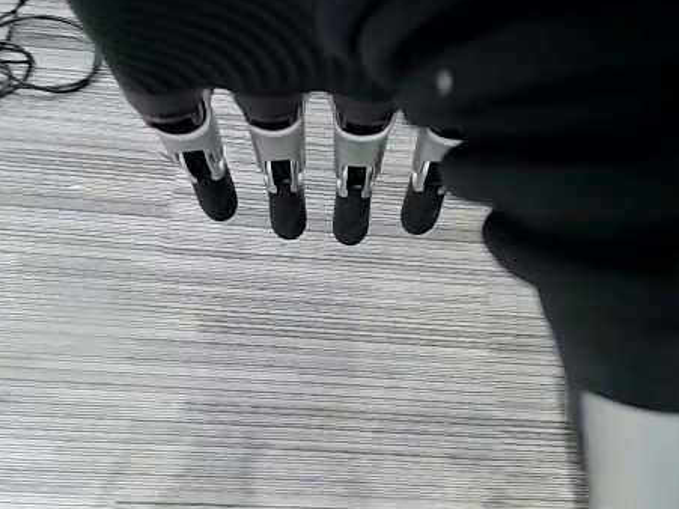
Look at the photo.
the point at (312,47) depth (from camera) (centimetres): 7.7
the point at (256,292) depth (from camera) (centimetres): 59.8
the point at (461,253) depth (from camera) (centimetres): 64.4
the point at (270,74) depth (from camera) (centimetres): 8.2
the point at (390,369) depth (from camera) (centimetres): 56.3
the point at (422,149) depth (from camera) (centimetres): 11.8
